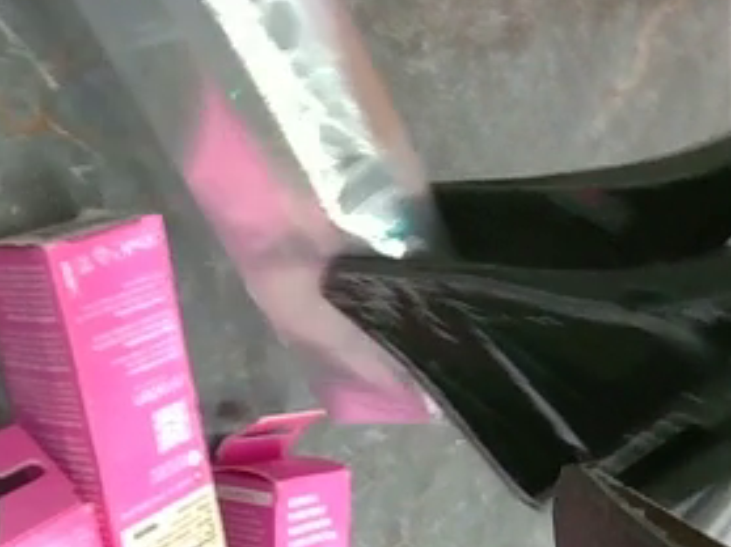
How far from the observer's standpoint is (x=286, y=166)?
245 mm

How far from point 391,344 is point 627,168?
0.255 ft

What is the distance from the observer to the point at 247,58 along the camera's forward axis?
225 millimetres

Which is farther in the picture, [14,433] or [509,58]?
[509,58]

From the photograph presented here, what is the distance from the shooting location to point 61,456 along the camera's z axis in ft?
0.82

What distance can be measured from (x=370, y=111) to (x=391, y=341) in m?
0.06

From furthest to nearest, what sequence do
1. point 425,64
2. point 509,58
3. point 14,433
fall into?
point 509,58 → point 425,64 → point 14,433

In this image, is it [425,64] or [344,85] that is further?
[425,64]

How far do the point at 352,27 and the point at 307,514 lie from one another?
5.76 inches

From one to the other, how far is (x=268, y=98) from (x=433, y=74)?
8.42 inches

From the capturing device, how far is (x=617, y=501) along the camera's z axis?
12.4cm

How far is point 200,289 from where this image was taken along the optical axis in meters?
0.32

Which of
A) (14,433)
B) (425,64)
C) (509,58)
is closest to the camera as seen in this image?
(14,433)

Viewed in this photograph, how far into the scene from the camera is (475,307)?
9.89 inches

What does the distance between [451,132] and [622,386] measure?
0.22 meters

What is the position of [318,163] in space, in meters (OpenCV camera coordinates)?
(-0.012, -0.026, 0.246)

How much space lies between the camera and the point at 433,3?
0.43m

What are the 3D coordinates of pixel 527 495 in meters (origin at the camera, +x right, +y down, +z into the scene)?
(0.041, 0.057, 0.262)

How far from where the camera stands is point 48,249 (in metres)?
0.24

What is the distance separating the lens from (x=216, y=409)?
1.065 feet

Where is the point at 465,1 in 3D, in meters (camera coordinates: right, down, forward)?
(0.041, -0.115, 0.455)

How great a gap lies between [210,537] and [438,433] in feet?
0.58

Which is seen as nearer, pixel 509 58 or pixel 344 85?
pixel 344 85
